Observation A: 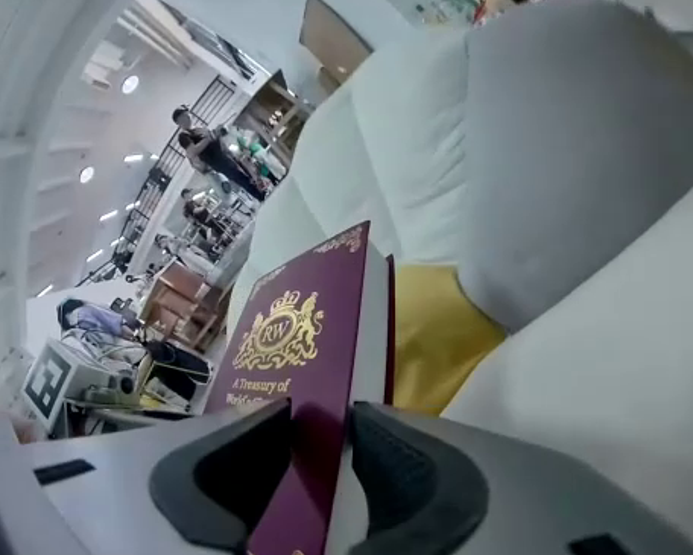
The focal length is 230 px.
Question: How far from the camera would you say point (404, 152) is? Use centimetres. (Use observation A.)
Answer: 31.4

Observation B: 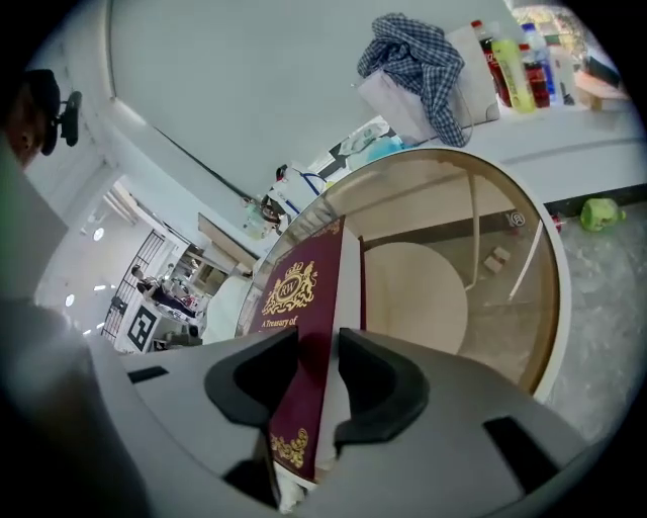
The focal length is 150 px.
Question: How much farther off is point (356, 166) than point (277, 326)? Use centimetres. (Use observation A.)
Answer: 26.3

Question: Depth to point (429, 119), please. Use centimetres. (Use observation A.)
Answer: 26.4

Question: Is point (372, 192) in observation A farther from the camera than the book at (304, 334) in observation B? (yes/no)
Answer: Yes

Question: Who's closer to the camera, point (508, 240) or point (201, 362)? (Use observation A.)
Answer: point (508, 240)

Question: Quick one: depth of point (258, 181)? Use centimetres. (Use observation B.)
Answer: 94.6

